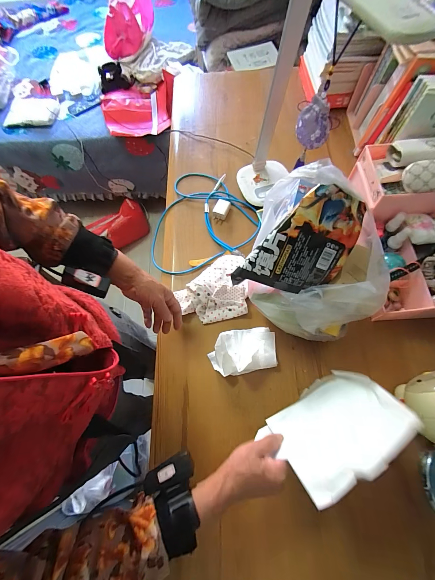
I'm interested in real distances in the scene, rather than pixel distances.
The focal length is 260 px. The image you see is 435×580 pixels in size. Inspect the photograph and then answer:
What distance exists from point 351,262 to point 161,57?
1.40 m

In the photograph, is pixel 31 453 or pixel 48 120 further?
pixel 48 120

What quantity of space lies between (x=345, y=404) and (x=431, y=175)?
0.47 meters

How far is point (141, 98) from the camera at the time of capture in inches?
48.33

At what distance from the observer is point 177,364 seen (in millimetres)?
578

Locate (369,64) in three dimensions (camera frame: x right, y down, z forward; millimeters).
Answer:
(429, -639, 725)

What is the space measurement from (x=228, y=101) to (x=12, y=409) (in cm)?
107.2

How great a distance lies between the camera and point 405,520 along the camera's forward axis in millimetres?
437

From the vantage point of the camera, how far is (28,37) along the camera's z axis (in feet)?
4.62

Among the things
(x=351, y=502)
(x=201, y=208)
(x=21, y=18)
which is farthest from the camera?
(x=21, y=18)

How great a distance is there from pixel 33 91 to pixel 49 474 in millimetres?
1745

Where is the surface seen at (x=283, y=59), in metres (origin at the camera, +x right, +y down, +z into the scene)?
(0.124, -0.431, 0.478)

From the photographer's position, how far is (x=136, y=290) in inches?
18.01

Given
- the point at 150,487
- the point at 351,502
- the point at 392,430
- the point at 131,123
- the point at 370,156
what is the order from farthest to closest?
the point at 131,123 → the point at 370,156 → the point at 351,502 → the point at 150,487 → the point at 392,430

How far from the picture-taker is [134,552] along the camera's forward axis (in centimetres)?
29.5

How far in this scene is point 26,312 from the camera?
0.775ft

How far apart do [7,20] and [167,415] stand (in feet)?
7.28

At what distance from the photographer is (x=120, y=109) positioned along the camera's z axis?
3.871ft

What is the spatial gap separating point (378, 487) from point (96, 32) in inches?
89.54

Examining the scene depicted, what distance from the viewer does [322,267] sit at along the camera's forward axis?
1.460ft

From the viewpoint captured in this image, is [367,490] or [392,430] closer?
[392,430]

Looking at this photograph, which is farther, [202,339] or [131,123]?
[131,123]

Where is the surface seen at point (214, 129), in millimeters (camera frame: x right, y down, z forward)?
(-9, -519, 829)
